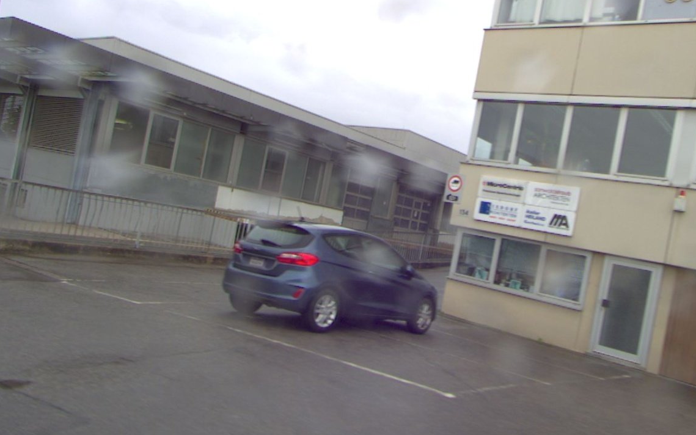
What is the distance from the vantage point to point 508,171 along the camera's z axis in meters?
13.9

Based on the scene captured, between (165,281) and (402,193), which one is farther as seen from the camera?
(402,193)

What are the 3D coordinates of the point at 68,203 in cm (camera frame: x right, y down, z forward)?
(-898, -44, 2047)

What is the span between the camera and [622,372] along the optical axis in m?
10.9

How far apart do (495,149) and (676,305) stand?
6.05 m

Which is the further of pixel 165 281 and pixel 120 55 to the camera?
pixel 120 55

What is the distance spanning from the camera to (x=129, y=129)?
70.3ft

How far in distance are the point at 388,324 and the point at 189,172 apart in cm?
1481

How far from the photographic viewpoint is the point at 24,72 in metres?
23.3

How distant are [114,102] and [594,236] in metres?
16.0

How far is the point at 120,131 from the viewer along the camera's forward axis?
21.2 meters

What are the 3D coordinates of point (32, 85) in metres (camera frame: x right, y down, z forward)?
(-11.62, -4.71, 23.61)

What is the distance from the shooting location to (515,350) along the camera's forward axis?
34.8ft

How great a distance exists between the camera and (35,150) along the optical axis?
2333 cm

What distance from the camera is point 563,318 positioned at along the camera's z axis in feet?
41.8

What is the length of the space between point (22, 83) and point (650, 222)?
22.0m

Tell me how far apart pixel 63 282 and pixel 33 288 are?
38.1 inches

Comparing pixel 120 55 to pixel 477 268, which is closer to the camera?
pixel 477 268

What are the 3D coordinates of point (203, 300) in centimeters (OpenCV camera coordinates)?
(-230, 129, 995)

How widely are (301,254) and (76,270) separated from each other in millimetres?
5613

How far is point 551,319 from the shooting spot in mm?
12900

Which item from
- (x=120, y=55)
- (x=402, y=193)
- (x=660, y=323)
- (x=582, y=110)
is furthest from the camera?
(x=402, y=193)

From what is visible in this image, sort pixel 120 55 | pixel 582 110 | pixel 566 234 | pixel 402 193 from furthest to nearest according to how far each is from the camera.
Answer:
pixel 402 193, pixel 120 55, pixel 582 110, pixel 566 234
